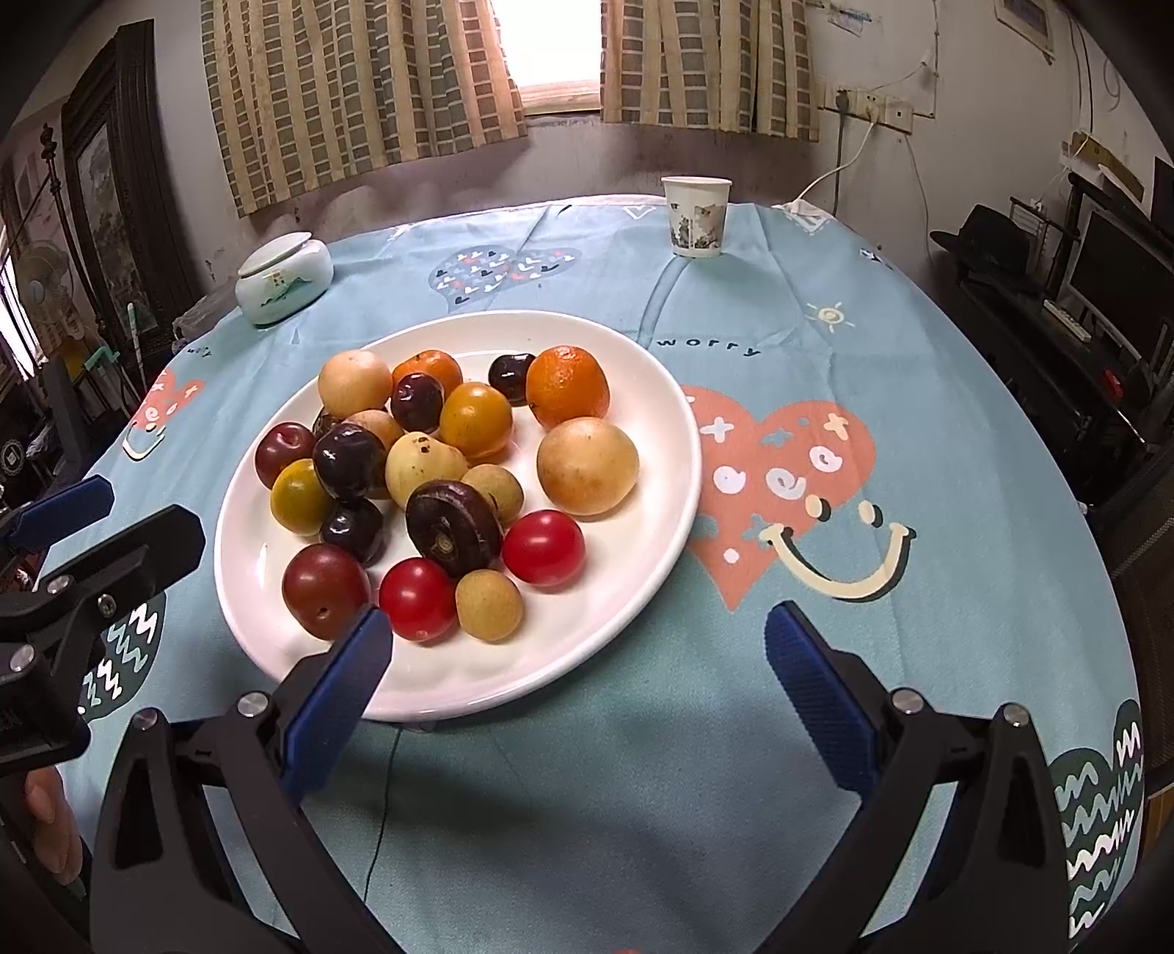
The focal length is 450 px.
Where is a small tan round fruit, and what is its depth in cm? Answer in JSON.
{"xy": [588, 465], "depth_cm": 18.9}
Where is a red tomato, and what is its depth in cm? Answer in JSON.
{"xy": [544, 551], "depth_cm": 16.8}
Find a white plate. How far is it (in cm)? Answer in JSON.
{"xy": [633, 548], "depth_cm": 18.6}
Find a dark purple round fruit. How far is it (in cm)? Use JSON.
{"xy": [507, 372], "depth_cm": 25.2}
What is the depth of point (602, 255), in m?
0.428
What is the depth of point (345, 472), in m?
0.177
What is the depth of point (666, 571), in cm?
15.3
